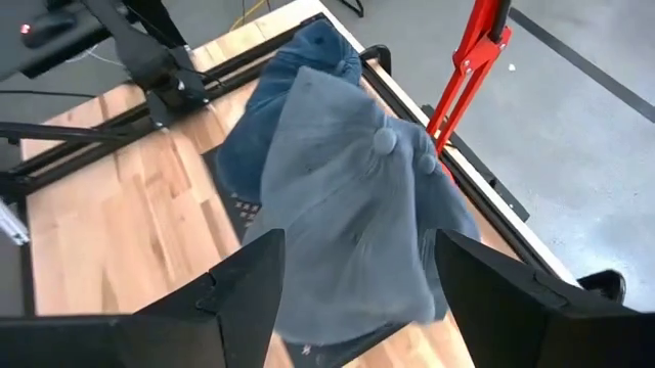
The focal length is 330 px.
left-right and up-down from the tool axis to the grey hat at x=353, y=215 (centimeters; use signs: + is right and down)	[0.3, 4.5]
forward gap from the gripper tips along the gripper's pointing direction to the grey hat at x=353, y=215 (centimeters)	11.1
